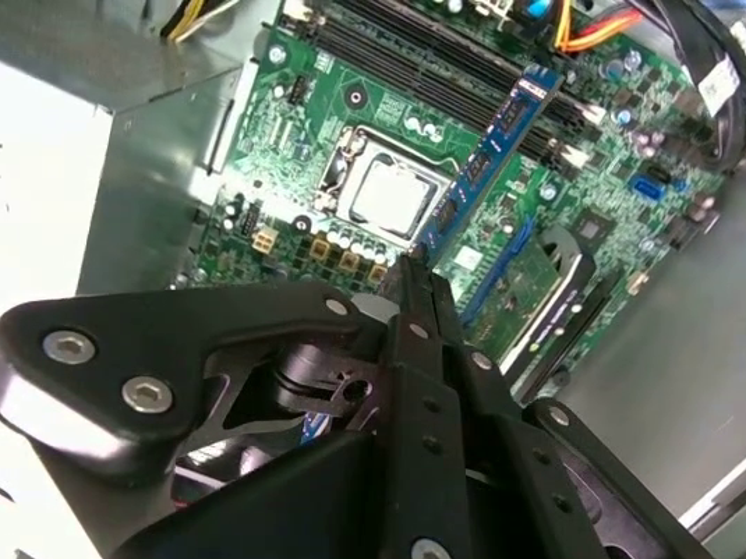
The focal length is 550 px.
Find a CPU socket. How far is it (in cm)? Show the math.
Pixel: (381, 187)
Edge pixels: (363, 229), (401, 146)
Size in the image = √((401 - 363)² + (229 - 146)²) = 91 px
True size ≈ 4.9 cm
Depth = focal length × true size / size in the image = 550 × 4.9 / 91 = 29.6 cm
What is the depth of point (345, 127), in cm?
28.4
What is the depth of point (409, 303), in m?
0.146
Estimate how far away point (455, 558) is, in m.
0.067
